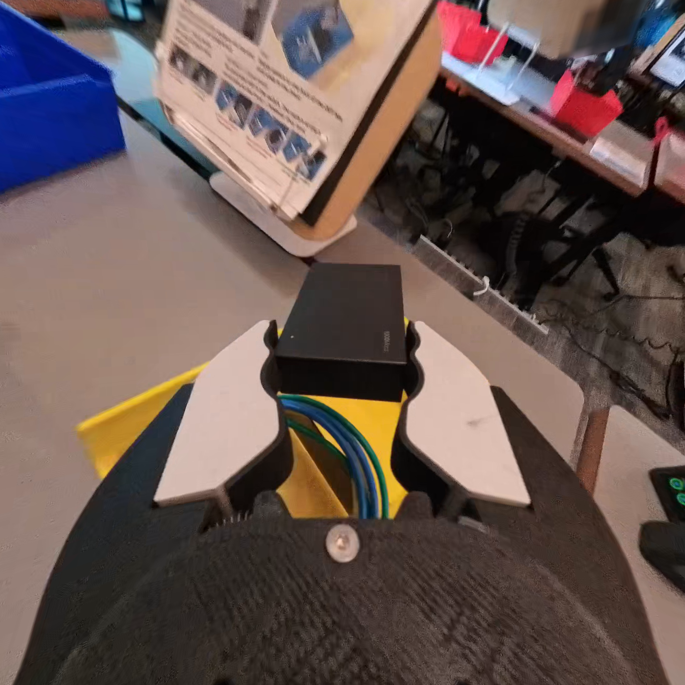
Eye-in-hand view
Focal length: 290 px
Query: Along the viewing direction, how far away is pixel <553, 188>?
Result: approx. 251.0 cm
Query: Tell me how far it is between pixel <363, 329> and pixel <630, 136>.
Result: approx. 207.2 cm
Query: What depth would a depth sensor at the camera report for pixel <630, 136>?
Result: approx. 135.8 cm
